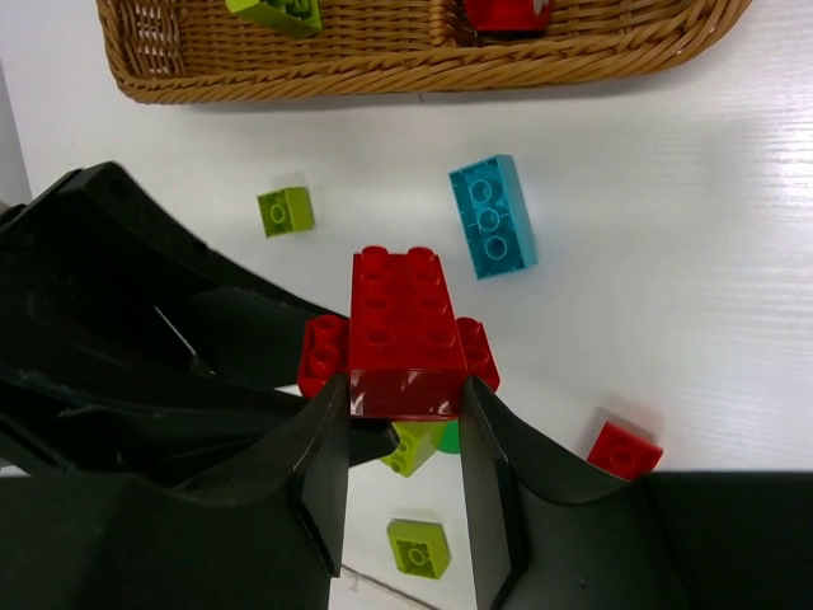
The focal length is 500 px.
### To put the wicker tray at (x=175, y=51) dead centre, is aiming the camera a bit more to the left the correct fix?
yes

### To lose sight of the wicker tray at (x=175, y=51) as quickly as possible by panning, which way should the camera go, left or right?
right

